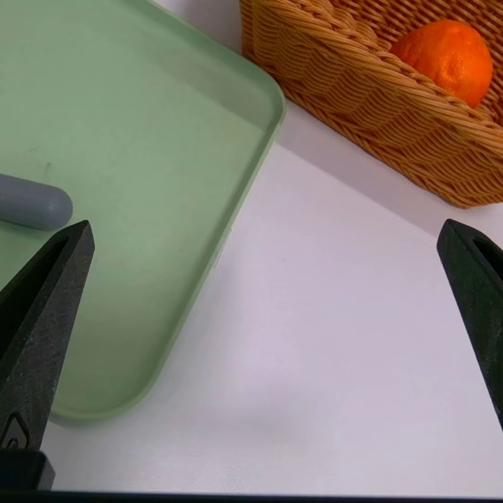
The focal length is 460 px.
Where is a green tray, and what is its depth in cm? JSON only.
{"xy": [77, 95], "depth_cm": 28.5}
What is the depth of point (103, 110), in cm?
28.7
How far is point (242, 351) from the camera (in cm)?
25.5
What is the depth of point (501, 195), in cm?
32.3
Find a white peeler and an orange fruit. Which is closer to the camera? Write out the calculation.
White peeler: at (21, 201), depth ≈ 22.4 cm
Orange fruit: at (443, 47), depth ≈ 30.1 cm
Comparison: 22.4 < 30.1
Answer: white peeler
